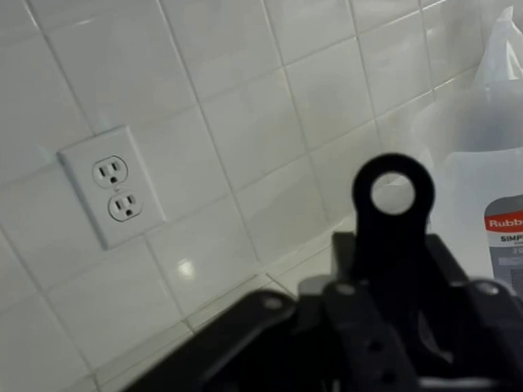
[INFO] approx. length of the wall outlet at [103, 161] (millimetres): 111
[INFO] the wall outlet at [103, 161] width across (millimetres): 69
